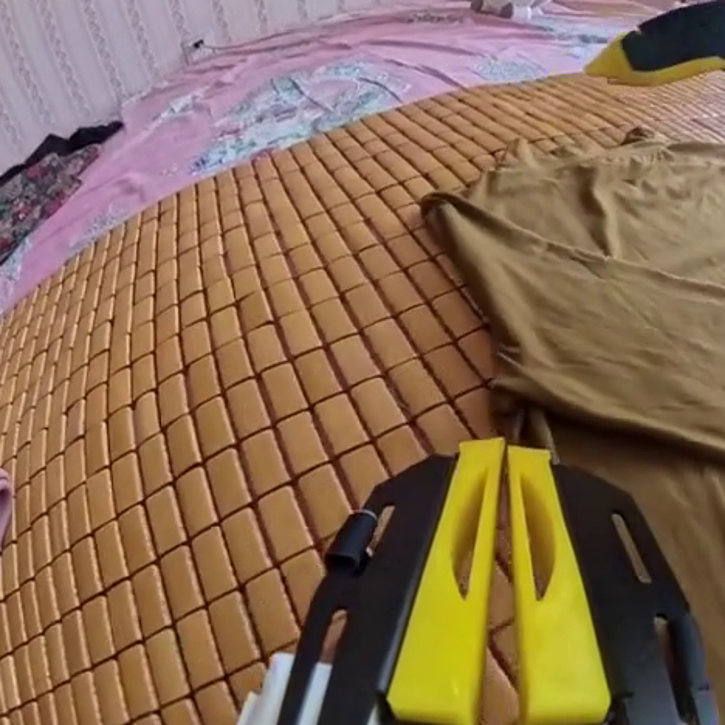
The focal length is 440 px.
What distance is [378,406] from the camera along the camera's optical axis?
0.873ft

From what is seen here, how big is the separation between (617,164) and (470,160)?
15.1cm

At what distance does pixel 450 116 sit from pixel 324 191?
0.20 meters

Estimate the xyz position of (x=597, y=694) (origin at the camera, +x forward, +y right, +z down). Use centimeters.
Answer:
(4.5, 3.2, 5.0)

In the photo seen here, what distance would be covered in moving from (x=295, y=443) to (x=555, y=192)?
312 mm

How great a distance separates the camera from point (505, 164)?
394mm

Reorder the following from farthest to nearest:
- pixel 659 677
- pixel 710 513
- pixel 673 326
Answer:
pixel 673 326, pixel 710 513, pixel 659 677

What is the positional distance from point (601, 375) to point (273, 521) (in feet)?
0.69

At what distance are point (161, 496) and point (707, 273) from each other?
0.43m

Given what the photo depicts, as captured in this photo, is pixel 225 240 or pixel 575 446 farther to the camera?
pixel 225 240

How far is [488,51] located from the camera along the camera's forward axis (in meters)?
0.71

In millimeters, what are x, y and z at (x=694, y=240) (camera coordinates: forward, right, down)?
(292, 270, -119)

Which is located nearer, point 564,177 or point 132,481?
point 132,481

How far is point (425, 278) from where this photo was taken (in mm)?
329

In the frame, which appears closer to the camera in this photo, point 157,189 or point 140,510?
point 140,510

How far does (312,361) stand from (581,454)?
0.603 feet

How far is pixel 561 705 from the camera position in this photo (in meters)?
0.05

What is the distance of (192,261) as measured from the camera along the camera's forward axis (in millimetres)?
429

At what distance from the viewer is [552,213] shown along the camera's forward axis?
1.141ft

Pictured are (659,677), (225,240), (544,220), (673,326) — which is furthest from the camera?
(225,240)

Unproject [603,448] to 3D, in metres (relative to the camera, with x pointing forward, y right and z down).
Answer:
(0.204, 0.127, 0.044)

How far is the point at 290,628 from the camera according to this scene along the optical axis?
0.20 m

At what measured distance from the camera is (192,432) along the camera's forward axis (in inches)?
11.49
